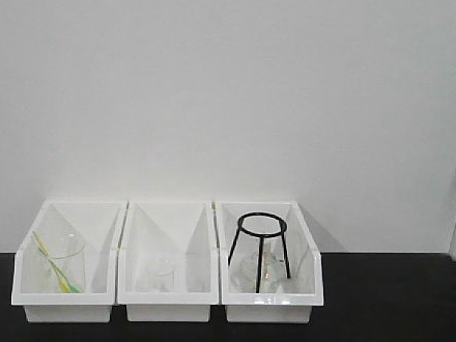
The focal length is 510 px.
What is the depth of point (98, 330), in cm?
80.5
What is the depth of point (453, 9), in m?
0.820
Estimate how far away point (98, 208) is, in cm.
95.0
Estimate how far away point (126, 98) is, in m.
0.879
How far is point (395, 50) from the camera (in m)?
0.851
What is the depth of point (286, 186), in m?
0.939
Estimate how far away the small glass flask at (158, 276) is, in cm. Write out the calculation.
Actual span ≈ 5.7 cm
Opposite edges: (143, 276), (174, 276)
Span in the image = 174 - 143 = 31 px
Depth = focal length · actual span / span in the image = 510 · 5.7 / 31 = 93.8 cm
